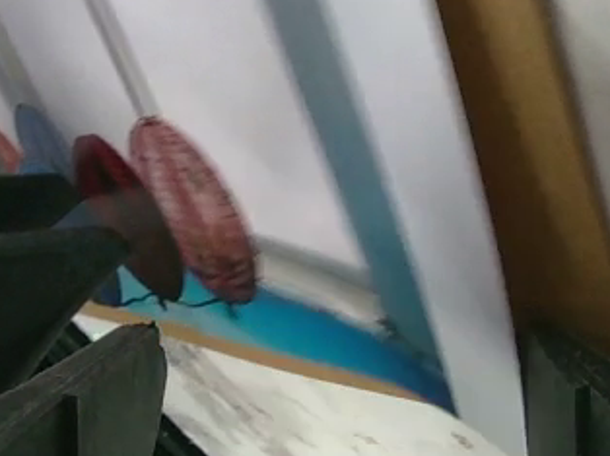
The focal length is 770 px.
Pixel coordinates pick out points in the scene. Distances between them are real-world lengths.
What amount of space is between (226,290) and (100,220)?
7.0 centimetres

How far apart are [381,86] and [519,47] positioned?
29 millimetres

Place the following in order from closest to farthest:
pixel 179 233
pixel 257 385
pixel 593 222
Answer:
pixel 593 222
pixel 179 233
pixel 257 385

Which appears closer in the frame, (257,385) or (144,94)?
(144,94)

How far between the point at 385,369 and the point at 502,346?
0.045 m

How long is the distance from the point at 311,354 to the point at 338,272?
4.1 cm

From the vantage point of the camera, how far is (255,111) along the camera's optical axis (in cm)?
17.5

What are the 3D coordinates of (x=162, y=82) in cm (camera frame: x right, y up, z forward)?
(-3.6, 3.7, 19.9)

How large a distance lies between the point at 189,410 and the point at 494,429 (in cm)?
18.4

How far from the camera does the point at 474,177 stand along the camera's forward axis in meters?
0.134

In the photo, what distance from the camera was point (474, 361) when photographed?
15.8 cm

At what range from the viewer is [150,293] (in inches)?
11.00

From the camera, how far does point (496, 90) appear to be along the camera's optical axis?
125 millimetres

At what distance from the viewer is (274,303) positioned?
21.4 centimetres

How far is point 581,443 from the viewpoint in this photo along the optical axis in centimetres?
10.5

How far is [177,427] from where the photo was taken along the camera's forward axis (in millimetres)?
361

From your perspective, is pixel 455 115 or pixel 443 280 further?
pixel 443 280

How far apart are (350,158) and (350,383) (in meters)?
0.079

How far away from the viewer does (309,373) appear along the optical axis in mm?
225

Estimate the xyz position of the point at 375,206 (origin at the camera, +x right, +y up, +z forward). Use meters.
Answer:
(0.015, 0.004, 0.158)

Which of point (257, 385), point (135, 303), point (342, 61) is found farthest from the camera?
point (135, 303)

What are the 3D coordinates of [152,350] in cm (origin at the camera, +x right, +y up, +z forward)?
(-2.8, -2.3, 14.4)

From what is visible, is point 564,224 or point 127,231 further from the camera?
point 127,231
